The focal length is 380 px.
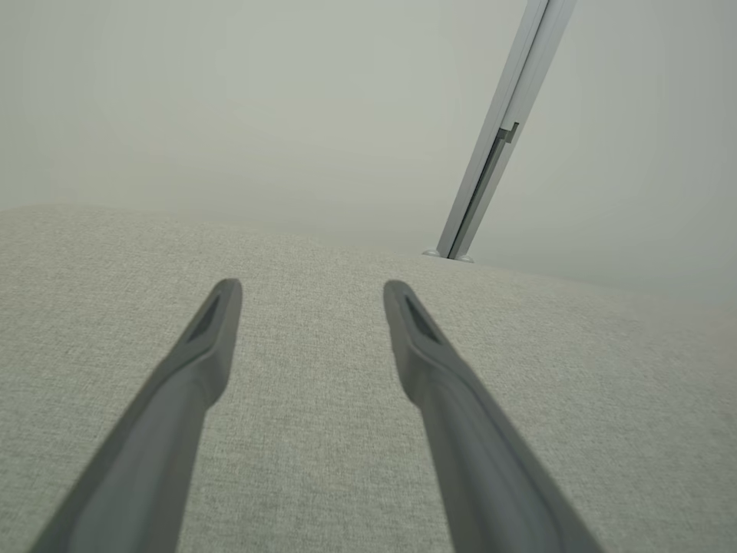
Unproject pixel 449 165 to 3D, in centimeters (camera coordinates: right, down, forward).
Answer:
(14.7, -20.4, 70.0)

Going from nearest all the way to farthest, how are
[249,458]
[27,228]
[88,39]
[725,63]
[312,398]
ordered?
[249,458] → [312,398] → [27,228] → [88,39] → [725,63]

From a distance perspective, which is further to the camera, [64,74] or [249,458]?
[64,74]

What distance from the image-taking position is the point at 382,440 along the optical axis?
8.66 inches

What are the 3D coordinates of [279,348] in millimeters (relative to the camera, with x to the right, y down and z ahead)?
(-62, 50, 261)

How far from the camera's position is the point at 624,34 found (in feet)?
1.985

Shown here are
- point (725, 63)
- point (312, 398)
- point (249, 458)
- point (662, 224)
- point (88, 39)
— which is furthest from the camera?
point (662, 224)

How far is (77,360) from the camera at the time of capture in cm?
21.1

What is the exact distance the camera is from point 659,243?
80.9cm

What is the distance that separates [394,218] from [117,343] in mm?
581

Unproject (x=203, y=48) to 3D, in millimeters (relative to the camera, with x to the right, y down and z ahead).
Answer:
(-268, -373, 568)

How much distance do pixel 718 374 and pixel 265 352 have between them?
1.340ft

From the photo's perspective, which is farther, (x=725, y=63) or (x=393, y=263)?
(x=725, y=63)

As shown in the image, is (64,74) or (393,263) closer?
(393,263)

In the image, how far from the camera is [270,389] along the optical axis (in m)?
0.230

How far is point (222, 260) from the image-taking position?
346 millimetres

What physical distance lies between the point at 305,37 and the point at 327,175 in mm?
227

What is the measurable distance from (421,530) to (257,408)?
0.105 meters

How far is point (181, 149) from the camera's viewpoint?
64.7cm

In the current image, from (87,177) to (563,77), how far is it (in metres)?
0.874

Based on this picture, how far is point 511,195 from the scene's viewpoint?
0.737 meters

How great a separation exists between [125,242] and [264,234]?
14.7cm

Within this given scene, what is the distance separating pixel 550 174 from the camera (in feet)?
2.362
